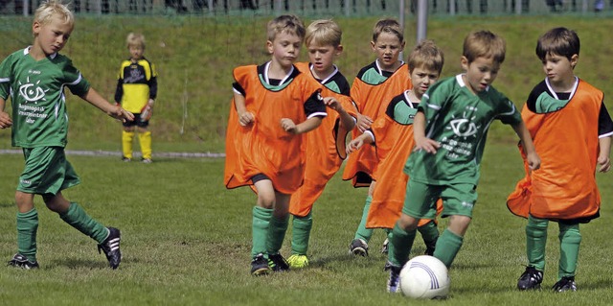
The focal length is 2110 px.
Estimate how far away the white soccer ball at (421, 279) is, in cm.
1405.5
